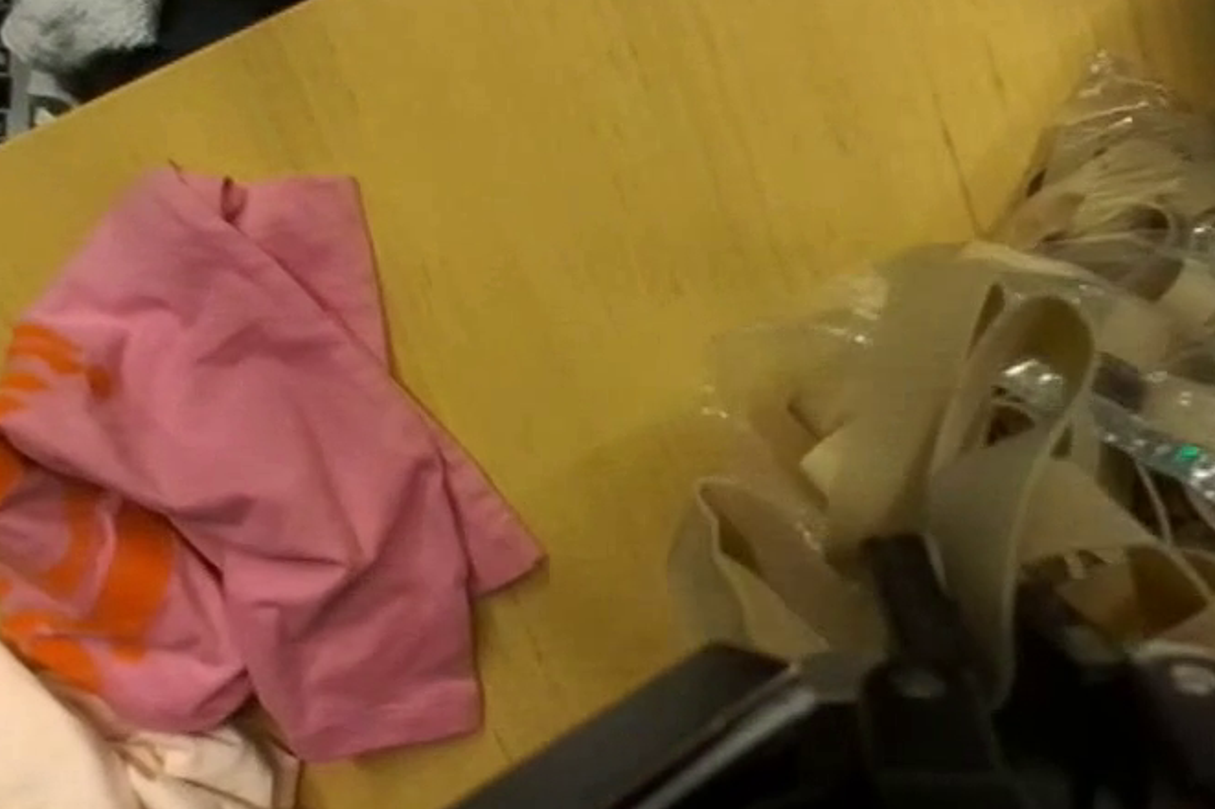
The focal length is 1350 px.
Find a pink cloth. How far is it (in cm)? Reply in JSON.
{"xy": [249, 530], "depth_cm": 45.1}
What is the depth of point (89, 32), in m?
0.66
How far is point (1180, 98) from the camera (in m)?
0.41
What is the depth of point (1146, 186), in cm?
36.3
